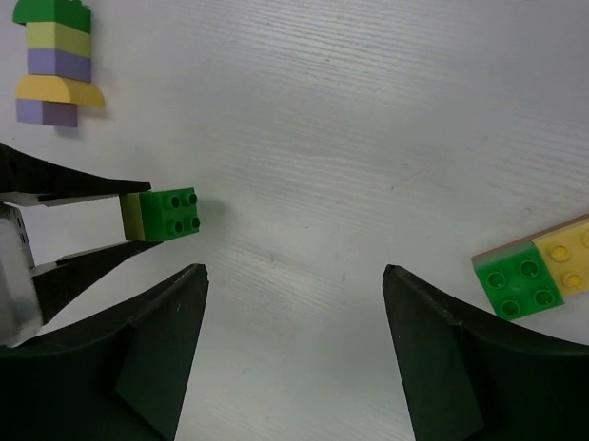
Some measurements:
<question>Is point 376,193 nearer the camera than point 21,149, or is it the reverse?</question>
<answer>Point 376,193</answer>
<question>Is point 365,281 nearer the camera than point 421,393, or is it the reverse?</question>
<answer>Point 421,393</answer>
<question>Is point 51,395 nearer the camera than point 415,32, or is it the reverse?</question>
<answer>Point 51,395</answer>
<question>What's the z-distance of point 60,176 from the camera?</question>
<answer>Roughly 0.200m</answer>
<question>How long would a straight line from point 376,193 to point 21,149 be?</question>
<answer>Roughly 0.337m</answer>
<question>Kindly provide the distance between point 51,395 and point 415,32.</question>
<answer>Roughly 0.232m</answer>
